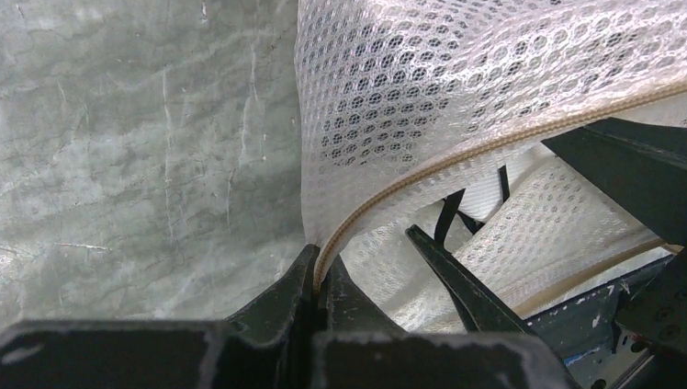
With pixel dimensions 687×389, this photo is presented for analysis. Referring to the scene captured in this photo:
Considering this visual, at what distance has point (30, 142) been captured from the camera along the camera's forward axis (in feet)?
0.42

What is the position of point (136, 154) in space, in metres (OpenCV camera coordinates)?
(-0.076, -0.014, 0.144)

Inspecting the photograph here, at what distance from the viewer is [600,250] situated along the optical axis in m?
0.17

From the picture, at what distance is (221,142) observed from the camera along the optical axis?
0.16 metres

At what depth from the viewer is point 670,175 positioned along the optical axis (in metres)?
0.12

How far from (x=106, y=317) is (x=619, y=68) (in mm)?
187

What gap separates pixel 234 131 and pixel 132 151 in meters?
0.04

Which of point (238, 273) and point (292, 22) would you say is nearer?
point (292, 22)

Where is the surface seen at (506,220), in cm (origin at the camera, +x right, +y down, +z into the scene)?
(6.5, 1.0, 15.9)

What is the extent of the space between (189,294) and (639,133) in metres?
0.17

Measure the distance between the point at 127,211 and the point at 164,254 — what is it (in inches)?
0.90

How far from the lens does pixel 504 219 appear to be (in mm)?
159

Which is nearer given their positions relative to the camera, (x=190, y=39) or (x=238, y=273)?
(x=190, y=39)

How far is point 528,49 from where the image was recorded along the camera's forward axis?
0.09 m

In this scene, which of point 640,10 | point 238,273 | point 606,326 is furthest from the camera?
point 606,326

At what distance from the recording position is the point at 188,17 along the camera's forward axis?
0.458ft

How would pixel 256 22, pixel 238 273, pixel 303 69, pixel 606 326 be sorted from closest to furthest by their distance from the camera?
pixel 303 69, pixel 256 22, pixel 238 273, pixel 606 326

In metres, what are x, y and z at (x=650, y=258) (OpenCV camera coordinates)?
(0.278, 0.058, 0.356)

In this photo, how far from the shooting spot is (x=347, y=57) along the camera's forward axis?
0.361ft

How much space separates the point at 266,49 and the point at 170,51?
0.04m

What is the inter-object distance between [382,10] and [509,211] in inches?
3.78

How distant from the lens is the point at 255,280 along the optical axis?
182mm

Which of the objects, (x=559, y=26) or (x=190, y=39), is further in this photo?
(x=190, y=39)
